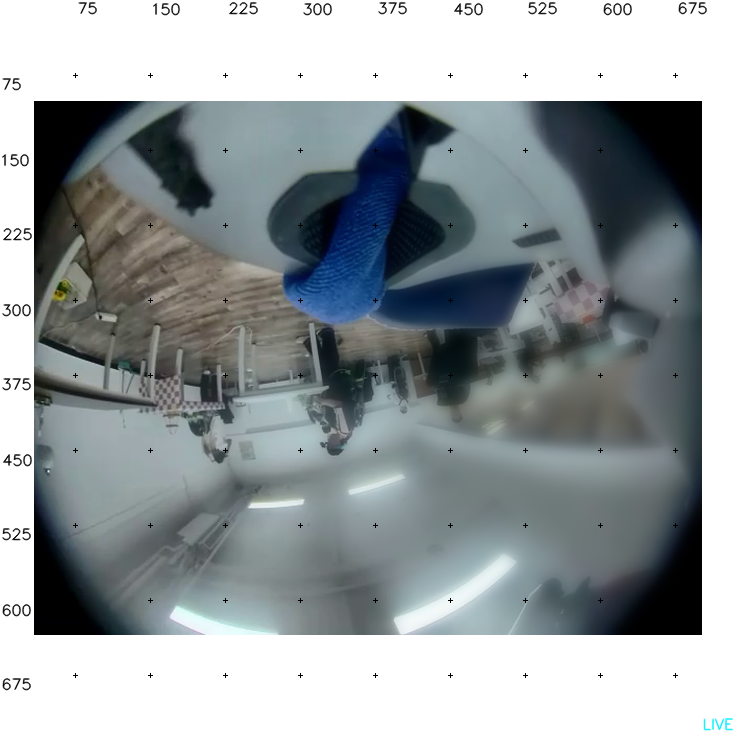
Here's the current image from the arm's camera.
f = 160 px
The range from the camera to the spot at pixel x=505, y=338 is 6 ft.
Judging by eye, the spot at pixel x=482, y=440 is 8 ft from the camera.
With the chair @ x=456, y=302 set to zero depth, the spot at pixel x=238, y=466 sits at 11 ft.
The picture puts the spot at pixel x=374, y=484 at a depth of 9 ft.
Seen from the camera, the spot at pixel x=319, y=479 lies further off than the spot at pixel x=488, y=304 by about 12 ft.
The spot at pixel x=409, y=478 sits 12 ft from the camera.
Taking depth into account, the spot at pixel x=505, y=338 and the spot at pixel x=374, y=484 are 12 ft apart.
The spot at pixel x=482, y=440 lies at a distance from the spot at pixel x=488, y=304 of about 11 ft.
